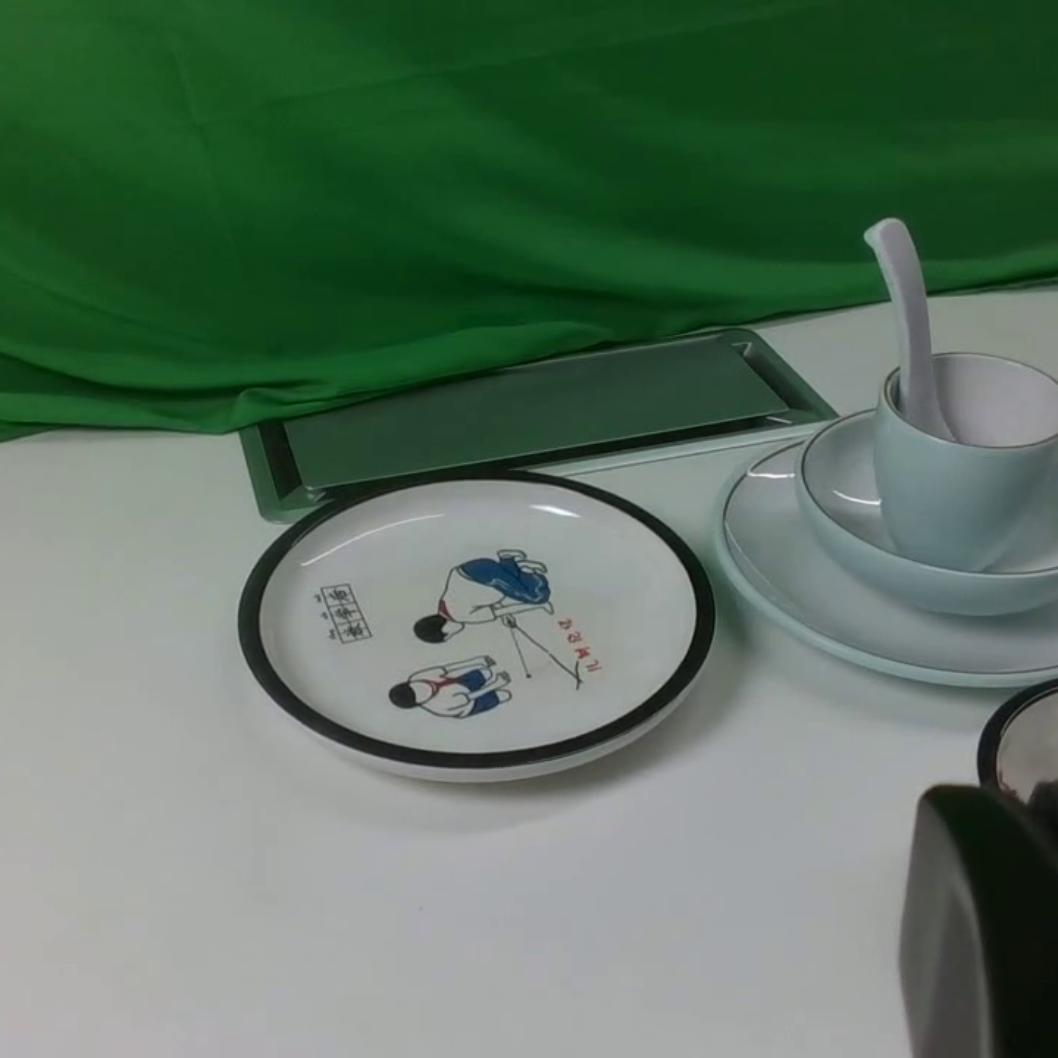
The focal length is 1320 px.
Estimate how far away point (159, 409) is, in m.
0.684
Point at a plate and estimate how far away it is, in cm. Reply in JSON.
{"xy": [478, 612], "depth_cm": 55.5}
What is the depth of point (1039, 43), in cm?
74.1
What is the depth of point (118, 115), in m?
0.617
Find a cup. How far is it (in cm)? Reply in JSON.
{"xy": [961, 487], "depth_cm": 51.9}
